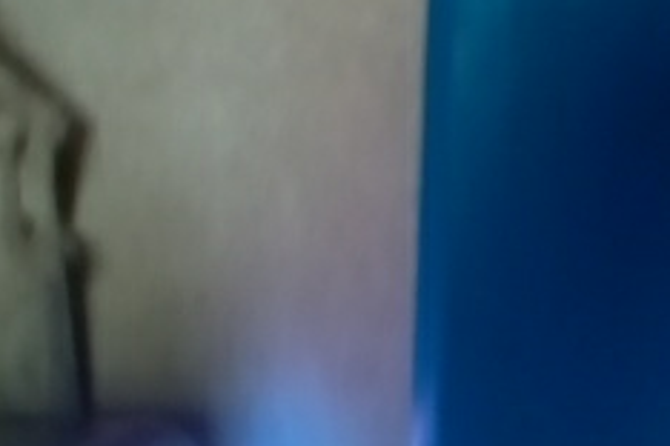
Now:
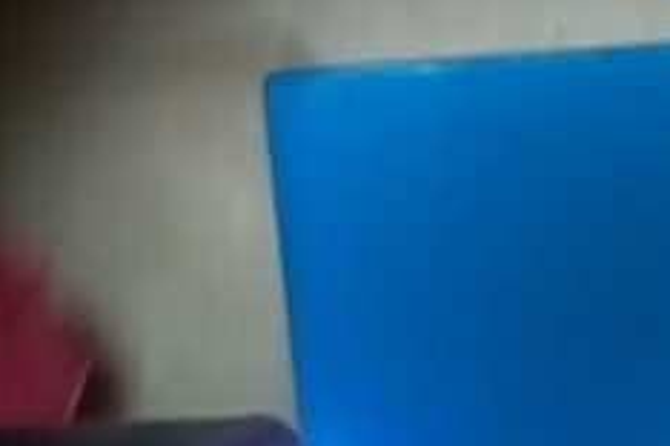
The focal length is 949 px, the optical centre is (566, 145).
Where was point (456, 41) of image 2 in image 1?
out of view
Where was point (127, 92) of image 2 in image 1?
out of view
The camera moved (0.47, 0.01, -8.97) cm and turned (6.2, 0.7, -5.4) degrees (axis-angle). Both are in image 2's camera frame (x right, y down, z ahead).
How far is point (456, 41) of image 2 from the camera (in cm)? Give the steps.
In image 1: out of view, so can't triangulate
Depth ≈ 15.0 cm
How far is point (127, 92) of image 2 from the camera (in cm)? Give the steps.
In image 1: out of view, so can't triangulate
Depth ≈ 14.8 cm
